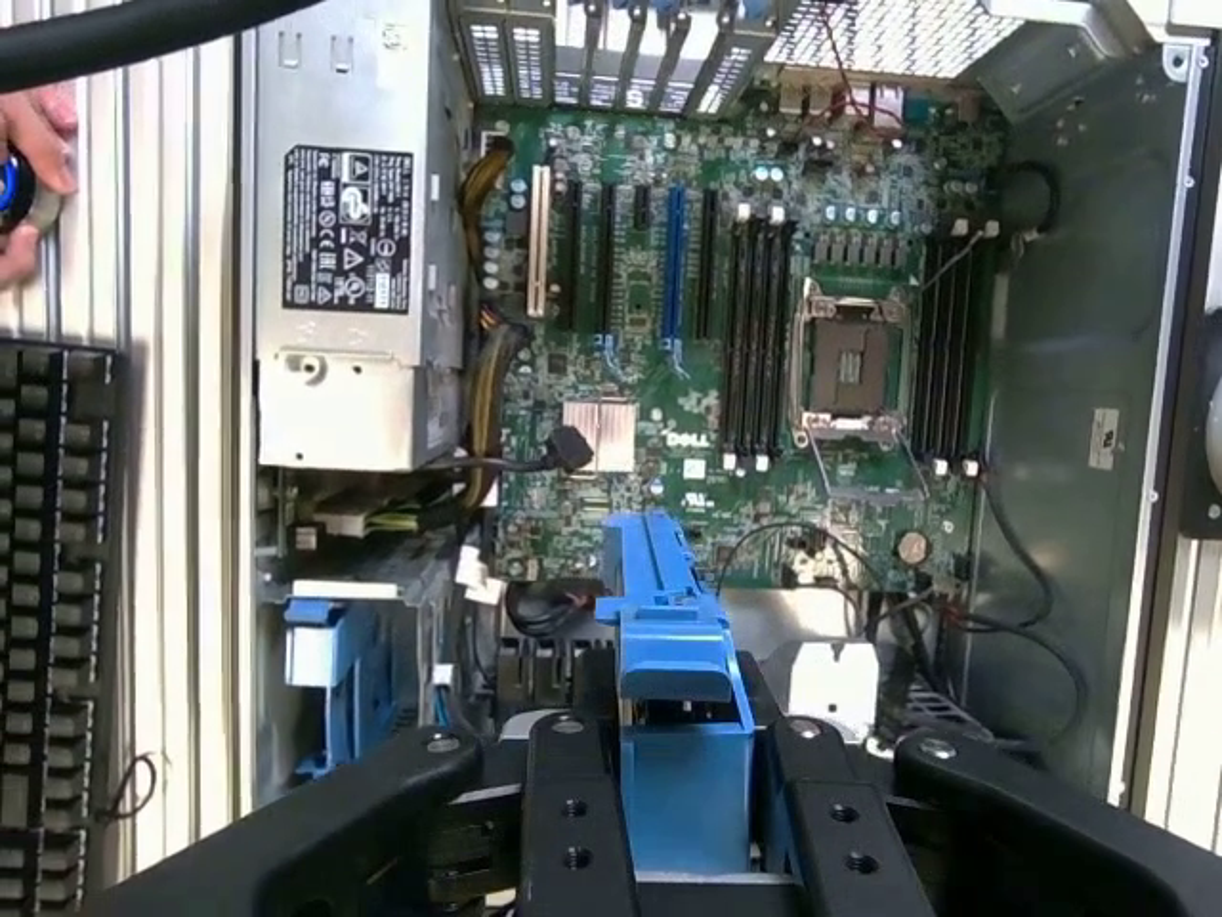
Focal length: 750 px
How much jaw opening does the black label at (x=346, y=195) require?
~1.9 inches
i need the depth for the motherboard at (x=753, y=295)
~18.2 inches
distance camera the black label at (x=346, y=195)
~11.8 inches
